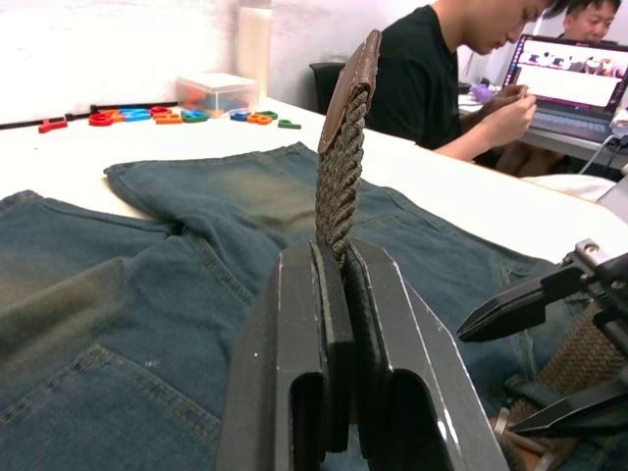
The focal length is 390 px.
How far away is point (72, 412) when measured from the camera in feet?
0.652

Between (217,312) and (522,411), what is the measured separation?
199 mm

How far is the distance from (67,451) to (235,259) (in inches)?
6.41

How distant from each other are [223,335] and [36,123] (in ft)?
1.859

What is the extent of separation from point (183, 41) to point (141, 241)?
584mm

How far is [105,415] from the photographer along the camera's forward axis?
199 mm

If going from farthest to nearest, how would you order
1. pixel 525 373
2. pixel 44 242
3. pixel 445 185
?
pixel 445 185, pixel 44 242, pixel 525 373

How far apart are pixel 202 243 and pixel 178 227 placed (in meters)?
0.045

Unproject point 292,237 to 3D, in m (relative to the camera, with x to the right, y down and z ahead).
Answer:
(-0.018, 0.004, 0.364)

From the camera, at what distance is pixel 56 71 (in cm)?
60.5

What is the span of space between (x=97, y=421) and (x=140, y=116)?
1.978 feet

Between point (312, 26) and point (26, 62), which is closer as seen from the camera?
point (26, 62)

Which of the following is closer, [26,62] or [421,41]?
[26,62]

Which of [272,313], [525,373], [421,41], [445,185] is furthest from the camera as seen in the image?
[421,41]

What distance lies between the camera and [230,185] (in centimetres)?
46.2

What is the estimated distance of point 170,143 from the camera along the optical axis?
0.593 meters

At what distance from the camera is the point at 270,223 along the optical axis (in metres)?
0.382

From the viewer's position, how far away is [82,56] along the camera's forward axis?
0.627 metres

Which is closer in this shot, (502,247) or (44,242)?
(44,242)

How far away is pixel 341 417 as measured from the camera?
2.53 inches

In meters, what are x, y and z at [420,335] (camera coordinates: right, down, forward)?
(0.018, 0.016, 0.063)

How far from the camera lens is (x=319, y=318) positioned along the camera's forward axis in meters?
0.066

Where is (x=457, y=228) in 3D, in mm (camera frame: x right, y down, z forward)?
(162, -6, 432)
